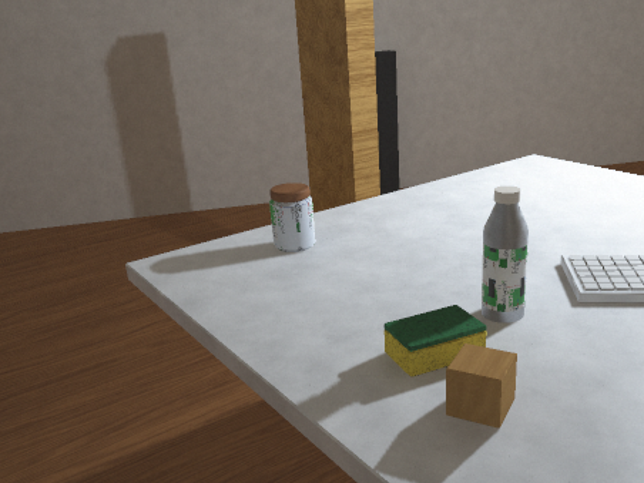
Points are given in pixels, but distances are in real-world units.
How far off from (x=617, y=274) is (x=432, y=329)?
0.31 meters

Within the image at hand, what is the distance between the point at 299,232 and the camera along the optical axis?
1031 mm

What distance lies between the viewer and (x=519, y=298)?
770 mm

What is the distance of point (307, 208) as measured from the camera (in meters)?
1.03

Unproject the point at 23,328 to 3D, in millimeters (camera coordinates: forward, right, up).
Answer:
(2581, -1127, -333)

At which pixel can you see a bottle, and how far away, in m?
[505,258], 0.750 m

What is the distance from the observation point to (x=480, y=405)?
1.943 feet

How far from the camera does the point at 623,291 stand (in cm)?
80.2

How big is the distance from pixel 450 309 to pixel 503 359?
14.2 centimetres

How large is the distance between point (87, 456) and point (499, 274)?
1.45 metres

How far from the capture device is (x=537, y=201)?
120.3 centimetres

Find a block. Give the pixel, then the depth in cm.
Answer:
[480,385], 58.5 cm

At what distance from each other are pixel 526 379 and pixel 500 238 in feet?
0.55

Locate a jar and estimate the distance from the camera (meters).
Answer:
[292, 217], 1.020 meters

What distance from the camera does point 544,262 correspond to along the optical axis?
93.7cm

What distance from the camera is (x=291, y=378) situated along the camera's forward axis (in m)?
0.70

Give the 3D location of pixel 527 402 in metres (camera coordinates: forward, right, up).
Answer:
(0.625, 0.201, -0.157)
